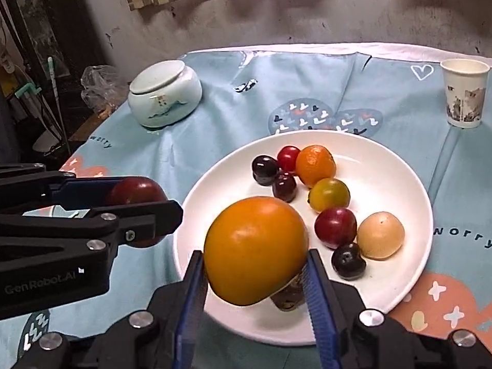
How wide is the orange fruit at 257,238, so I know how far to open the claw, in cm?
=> 3.8
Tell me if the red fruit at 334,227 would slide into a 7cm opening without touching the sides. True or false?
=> true
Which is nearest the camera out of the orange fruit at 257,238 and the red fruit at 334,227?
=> orange fruit
